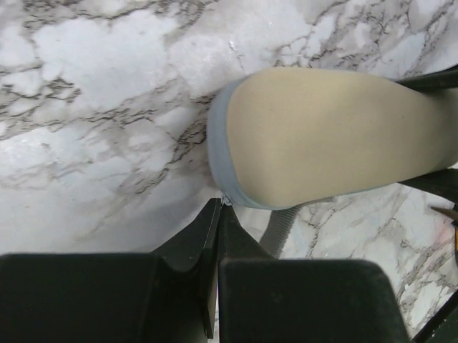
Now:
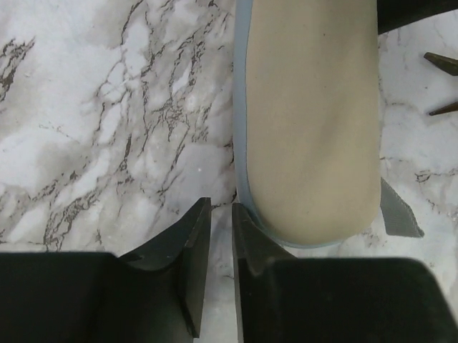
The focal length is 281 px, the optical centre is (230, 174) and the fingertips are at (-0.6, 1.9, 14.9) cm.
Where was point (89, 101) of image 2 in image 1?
[270, 51]
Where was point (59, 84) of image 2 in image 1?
[260, 22]
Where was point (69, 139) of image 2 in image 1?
[242, 71]
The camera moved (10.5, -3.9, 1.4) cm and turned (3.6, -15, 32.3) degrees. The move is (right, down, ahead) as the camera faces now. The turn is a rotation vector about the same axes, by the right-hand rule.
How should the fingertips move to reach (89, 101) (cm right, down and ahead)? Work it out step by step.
Same point in image 1: (270, 51)
Lens distortion: small
Without the rotation = (270, 51) rotated by (-3.6, 15, -32.3) degrees = (273, 44)
Shift in x = 273 - 89 = 184 px
Pixels from centre = 273 - 230 = 43 px
Depth = (focal length * move right - pixels from centre * move ahead) / shift = (281 * 10.5 - 43 * 1.4) / 184 = (2950.5 - 60.2) / 184 = 2890.3 / 184 = 15.7 cm
Right of the camera ~ -8.0 cm
Down from the camera ~ -4.2 cm
From the fingertips = (right, down, depth) - fingertips = (-8.0, -4.2, 15.7) - (-0.6, 1.9, 14.9) = (-7.4, -6.1, 0.8) cm
Between the fingers? no
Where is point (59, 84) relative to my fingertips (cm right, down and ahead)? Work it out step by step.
Same point in image 1: (260, 22)
Lens distortion: small
Without the rotation = (260, 22) rotated by (-3.6, 15, -32.3) degrees = (249, 28)
Shift in x = 249 - 59 = 190 px
Pixels from centre = 249 - 230 = 19 px
Depth = (focal length * move right - pixels from centre * move ahead) / shift = (281 * 10.5 - 19 * 1.4) / 190 = (2950.5 - 26.6) / 190 = 2923.9 / 190 = 15.4 cm
Right of the camera = (x - centre x) * depth / focal length = (59 - 230) * 15.4 / 281 = -9.4 cm
Down from the camera = (y - centre y) * depth / focal length = (84 - 174) * 15.4 / 281 = -4.9 cm
From the fingertips = (right, down, depth) - fingertips = (-9.4, -4.9, 15.4) - (-0.6, 1.9, 14.9) = (-8.8, -6.8, 0.5) cm
Between the fingers? no
